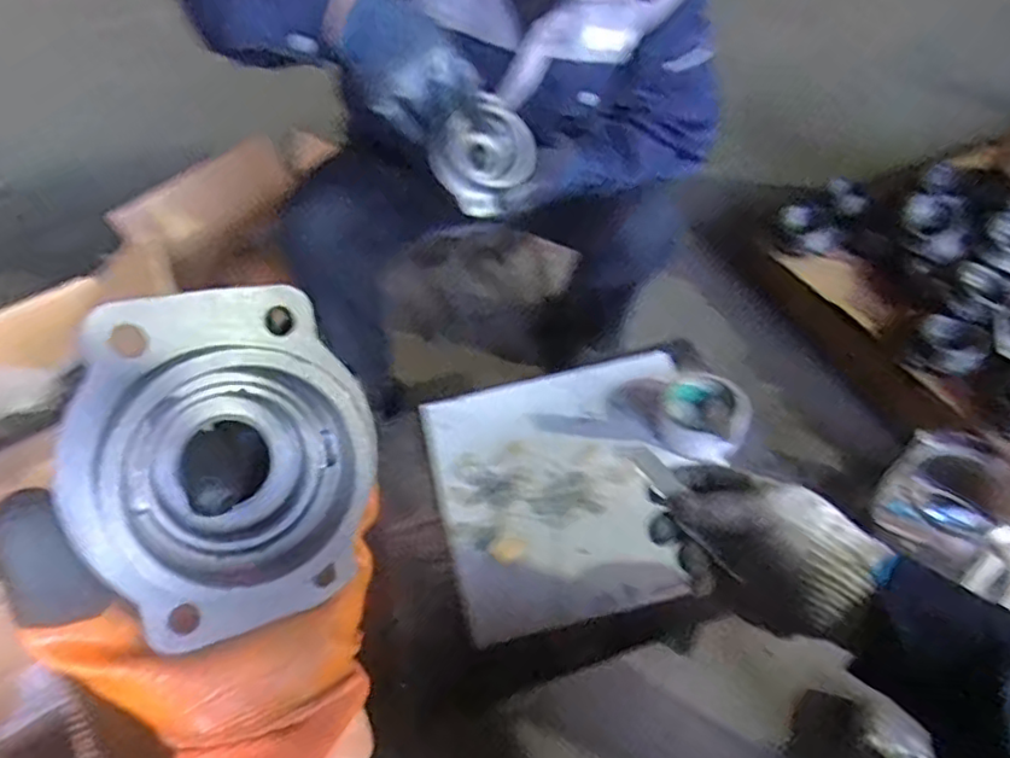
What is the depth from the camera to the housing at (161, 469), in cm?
25.2
